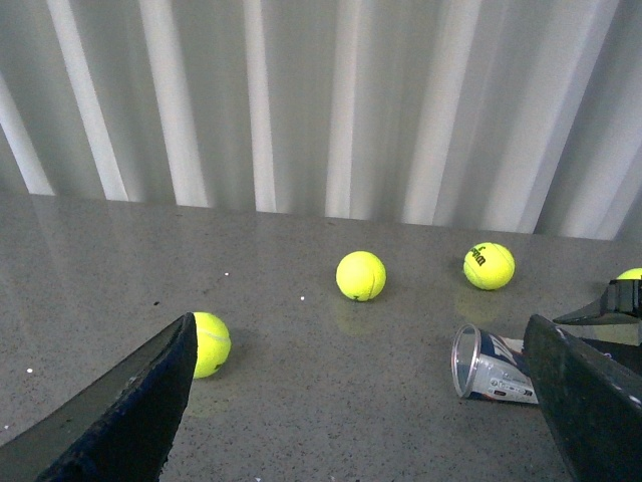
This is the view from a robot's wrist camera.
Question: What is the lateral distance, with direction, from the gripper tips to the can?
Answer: Right 155 mm.

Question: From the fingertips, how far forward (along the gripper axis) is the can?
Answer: ~200 mm.

